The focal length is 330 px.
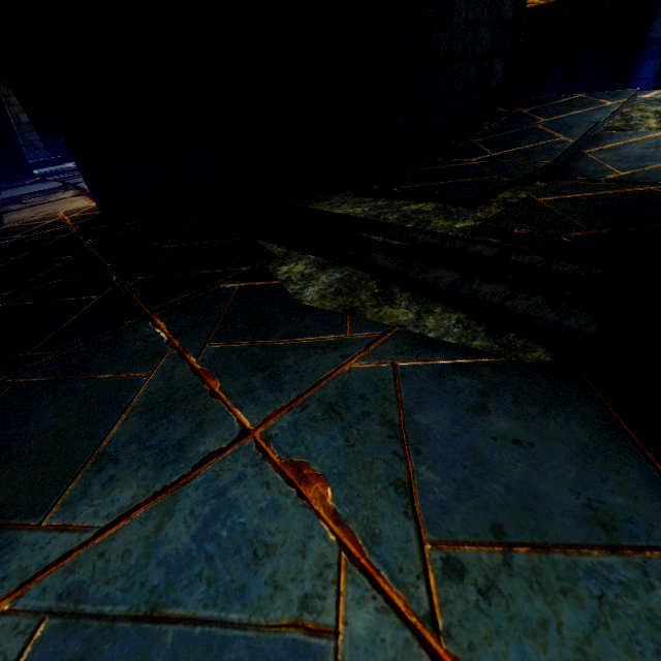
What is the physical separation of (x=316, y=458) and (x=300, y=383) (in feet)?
1.06

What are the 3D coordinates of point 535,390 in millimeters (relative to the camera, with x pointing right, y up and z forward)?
(641, -189, 1033)

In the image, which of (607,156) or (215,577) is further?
(607,156)

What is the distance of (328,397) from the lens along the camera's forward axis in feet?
3.69

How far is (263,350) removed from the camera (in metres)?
1.40

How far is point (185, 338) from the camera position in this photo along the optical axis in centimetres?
154

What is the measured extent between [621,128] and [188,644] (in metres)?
4.80

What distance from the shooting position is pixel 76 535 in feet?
2.78

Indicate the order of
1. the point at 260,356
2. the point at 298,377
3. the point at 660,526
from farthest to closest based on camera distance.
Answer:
the point at 260,356 → the point at 298,377 → the point at 660,526

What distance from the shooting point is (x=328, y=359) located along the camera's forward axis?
1.29 metres

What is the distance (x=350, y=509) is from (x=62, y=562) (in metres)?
0.71

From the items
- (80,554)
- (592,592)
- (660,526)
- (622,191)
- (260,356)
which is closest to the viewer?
(592,592)

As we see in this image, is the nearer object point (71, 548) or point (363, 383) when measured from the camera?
point (71, 548)

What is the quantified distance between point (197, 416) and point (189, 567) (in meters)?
0.47

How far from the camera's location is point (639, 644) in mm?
565

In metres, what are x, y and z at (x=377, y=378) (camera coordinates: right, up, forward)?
(0.17, -0.17, 1.17)

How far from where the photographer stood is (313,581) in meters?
0.71

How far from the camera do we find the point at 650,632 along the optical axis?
0.58 metres

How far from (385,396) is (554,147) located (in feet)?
10.6

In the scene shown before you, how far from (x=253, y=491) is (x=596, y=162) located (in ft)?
11.8

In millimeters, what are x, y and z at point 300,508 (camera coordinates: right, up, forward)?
(-77, -453, 840)

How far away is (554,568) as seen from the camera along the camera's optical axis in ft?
2.18

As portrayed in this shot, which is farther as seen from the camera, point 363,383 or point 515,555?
point 363,383
